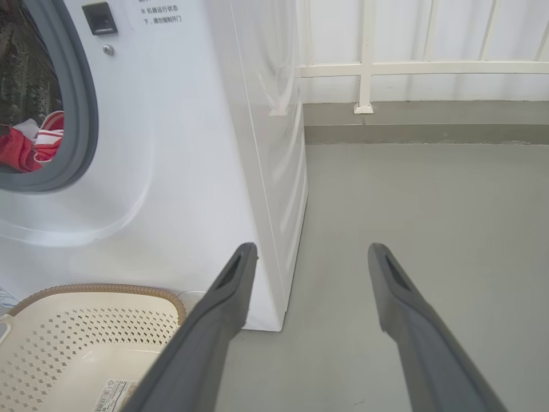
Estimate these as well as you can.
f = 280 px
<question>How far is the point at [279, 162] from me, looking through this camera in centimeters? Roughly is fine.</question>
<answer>43 centimetres</answer>
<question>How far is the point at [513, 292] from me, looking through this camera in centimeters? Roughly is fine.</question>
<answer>48 centimetres</answer>
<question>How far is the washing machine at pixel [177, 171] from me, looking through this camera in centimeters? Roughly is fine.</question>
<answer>30 centimetres</answer>
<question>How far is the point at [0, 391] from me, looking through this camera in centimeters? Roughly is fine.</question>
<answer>40 centimetres</answer>
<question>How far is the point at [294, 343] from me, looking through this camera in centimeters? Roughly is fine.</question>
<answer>48 centimetres</answer>
